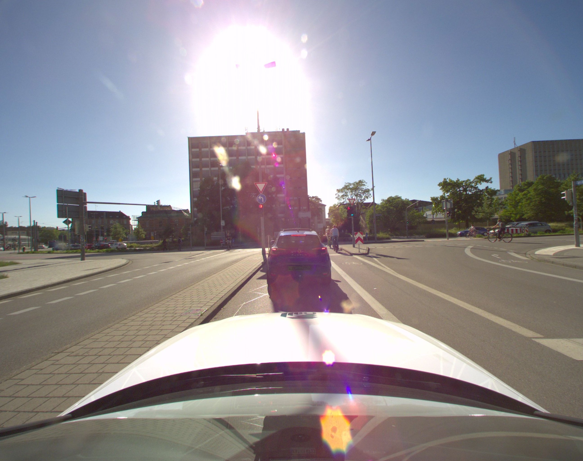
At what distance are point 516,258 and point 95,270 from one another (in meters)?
20.1

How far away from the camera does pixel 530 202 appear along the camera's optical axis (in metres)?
47.9

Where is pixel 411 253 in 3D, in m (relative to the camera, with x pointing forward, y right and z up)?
(12.92, 6.88, -1.41)

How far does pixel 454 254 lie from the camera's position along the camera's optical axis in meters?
11.8

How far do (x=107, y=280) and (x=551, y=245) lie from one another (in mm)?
22730

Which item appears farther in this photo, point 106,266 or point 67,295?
point 106,266

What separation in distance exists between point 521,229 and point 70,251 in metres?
70.1

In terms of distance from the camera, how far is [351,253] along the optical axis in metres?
13.7

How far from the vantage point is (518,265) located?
8406 mm

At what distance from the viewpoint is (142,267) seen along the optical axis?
1160 centimetres

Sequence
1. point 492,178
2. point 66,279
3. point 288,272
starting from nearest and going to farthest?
point 288,272
point 66,279
point 492,178

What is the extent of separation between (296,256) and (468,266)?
24.0 ft

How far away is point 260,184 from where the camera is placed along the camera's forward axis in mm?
14004

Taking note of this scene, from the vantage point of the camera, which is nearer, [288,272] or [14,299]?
[288,272]

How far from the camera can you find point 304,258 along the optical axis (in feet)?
18.9

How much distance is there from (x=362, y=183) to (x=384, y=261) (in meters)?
59.2

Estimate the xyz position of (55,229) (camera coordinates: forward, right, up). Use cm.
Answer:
(5651, -6229, -9)

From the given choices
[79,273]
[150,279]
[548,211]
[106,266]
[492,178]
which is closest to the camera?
[150,279]

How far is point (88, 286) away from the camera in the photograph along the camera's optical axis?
729 cm

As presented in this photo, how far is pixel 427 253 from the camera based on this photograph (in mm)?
12805

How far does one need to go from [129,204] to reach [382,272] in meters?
26.4

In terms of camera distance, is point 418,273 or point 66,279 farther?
point 66,279

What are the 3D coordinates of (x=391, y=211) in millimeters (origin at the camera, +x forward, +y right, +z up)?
(41249, 18061, 3257)
